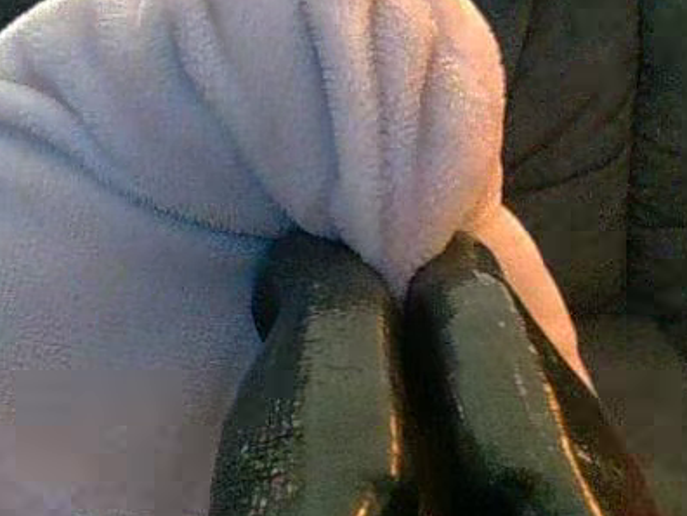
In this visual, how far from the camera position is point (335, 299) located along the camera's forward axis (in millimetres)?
74

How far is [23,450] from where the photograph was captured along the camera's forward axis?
0.306 ft

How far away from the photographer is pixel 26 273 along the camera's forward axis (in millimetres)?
95

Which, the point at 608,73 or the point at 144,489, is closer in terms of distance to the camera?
the point at 144,489

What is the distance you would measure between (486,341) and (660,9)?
645 mm

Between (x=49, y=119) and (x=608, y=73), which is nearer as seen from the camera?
(x=49, y=119)

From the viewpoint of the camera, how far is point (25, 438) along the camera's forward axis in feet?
0.307

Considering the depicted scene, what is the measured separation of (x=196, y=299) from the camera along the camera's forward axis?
98 mm

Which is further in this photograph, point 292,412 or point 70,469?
point 70,469

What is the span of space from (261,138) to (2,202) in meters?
0.039

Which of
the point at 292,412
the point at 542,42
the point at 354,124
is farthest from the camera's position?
the point at 542,42

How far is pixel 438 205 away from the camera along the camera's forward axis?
0.084 metres

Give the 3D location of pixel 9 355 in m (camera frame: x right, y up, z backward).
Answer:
(-0.046, -0.013, -0.094)

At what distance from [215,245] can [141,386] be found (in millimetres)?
22

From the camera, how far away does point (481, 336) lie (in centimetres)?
6.8

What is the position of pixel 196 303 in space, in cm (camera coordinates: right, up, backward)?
(-2.1, -0.6, -9.8)

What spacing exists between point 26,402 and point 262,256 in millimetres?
38

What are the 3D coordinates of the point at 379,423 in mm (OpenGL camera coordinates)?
(3, -14, -60)

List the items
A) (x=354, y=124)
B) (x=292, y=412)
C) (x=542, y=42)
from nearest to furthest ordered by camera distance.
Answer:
(x=292, y=412) < (x=354, y=124) < (x=542, y=42)

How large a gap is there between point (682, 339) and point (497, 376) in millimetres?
663

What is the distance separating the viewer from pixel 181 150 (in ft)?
0.299

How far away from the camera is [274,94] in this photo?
85mm
